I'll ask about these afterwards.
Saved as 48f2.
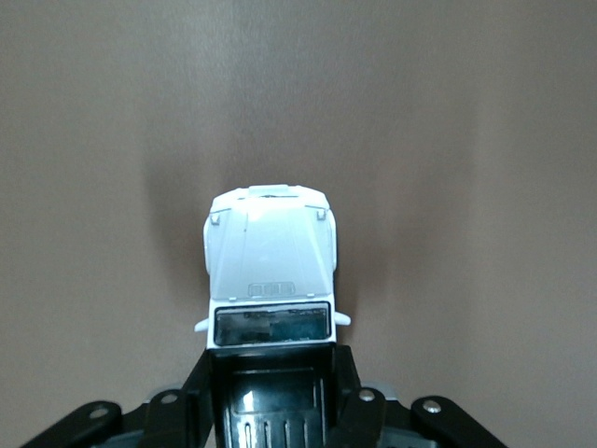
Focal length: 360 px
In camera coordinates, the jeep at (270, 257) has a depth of 13.0 centimetres.
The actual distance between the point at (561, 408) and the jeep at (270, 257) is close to 17.1 centimetres.
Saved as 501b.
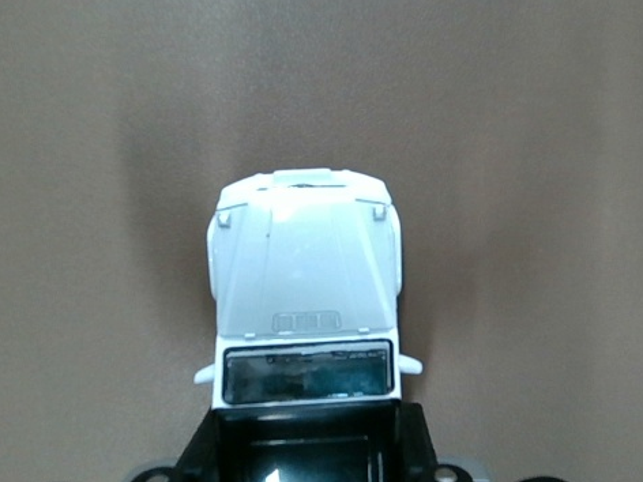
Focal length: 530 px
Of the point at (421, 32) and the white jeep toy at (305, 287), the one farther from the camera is the point at (421, 32).
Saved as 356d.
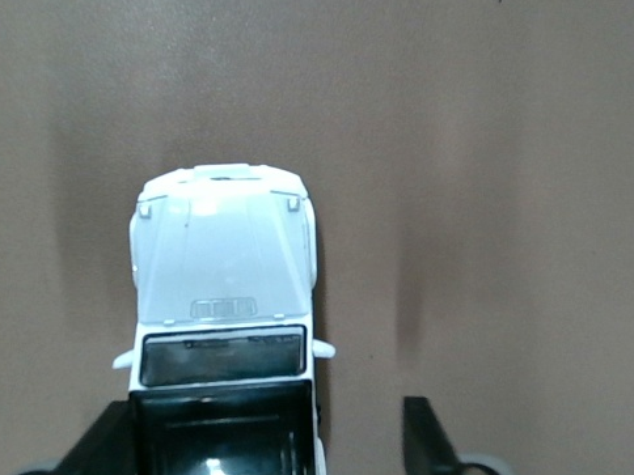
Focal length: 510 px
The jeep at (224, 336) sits 13.1 centimetres from the camera.
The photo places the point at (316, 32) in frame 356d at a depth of 15.6 centimetres.
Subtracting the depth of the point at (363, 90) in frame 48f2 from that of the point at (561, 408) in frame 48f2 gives 2.8 centimetres.
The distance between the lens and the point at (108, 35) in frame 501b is 15.2 centimetres.
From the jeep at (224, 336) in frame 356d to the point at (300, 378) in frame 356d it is 2.3 centimetres.
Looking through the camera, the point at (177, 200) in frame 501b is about 16.0 centimetres away.
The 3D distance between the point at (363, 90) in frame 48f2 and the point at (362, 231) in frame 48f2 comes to 6.1 centimetres.
